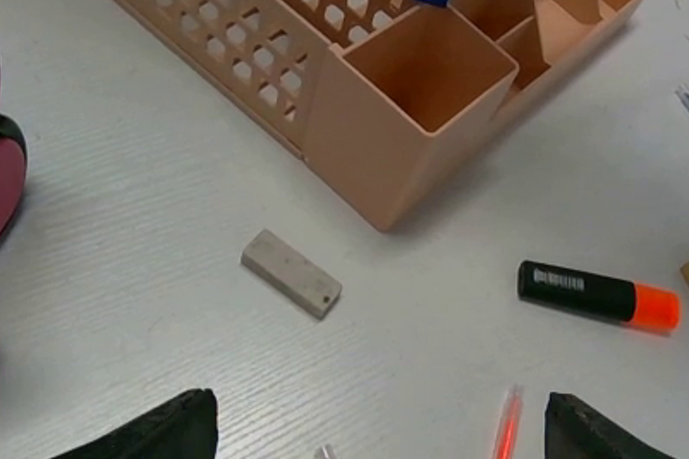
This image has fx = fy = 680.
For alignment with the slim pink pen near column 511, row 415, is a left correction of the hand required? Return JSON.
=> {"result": false}
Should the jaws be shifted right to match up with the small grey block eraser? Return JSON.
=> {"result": false}
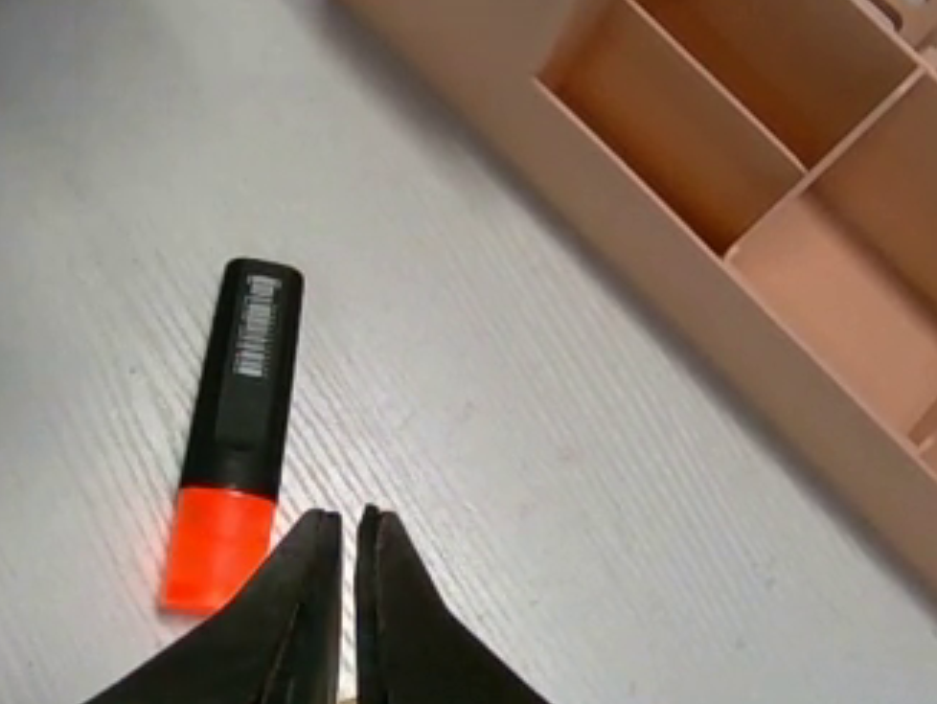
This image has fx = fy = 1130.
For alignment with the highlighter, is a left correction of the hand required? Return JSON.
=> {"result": true}
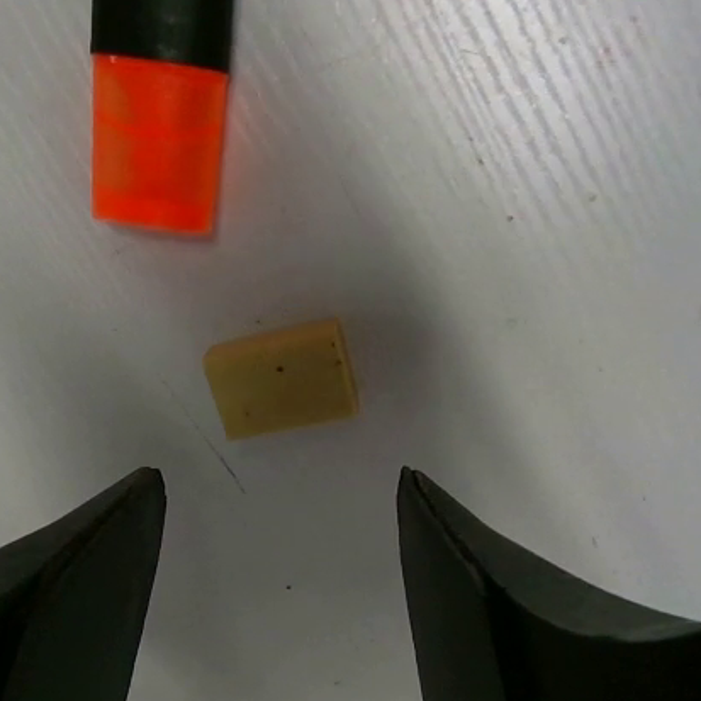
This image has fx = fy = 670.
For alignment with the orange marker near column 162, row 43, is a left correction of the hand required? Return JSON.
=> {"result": true}
